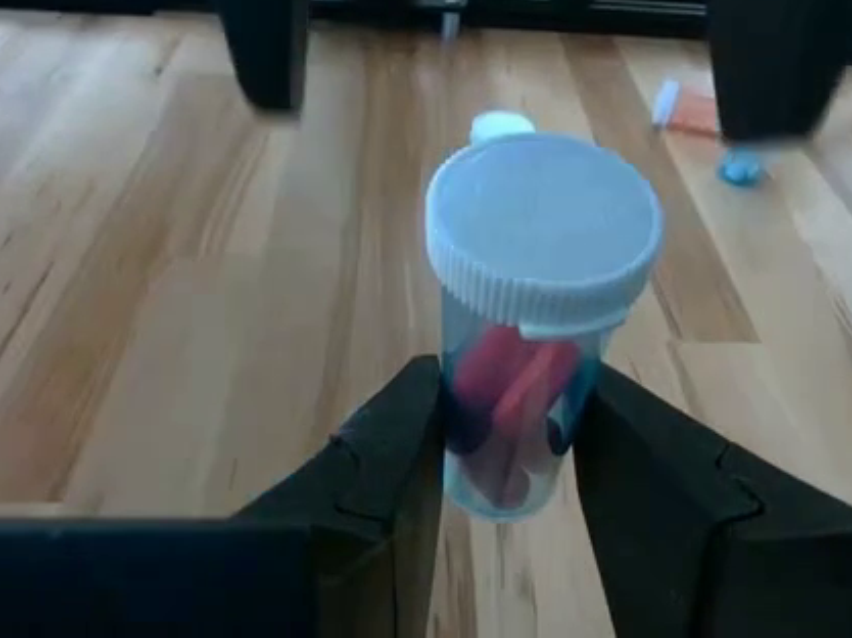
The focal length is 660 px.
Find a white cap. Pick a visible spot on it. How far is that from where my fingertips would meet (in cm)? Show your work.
Where the fingertips would meet: at (519, 391), depth: about 11.0 cm
White cap: at (542, 207), depth: about 7.2 cm
Forward = object depth - fingertip depth = 7.2 - 11.0 = -3.8 cm
Right of the fingertips: about -0.1 cm
Down from the fingertips: about -2.6 cm
Distance = sqrt(forward^2 + right^2 + down^2) = sqrt((-3.8)^2 + (-0.1)^2 + (-2.6)^2) = 4.6 cm
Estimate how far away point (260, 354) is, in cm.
26.0
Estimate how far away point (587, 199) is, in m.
0.072
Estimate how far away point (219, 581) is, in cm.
3.5
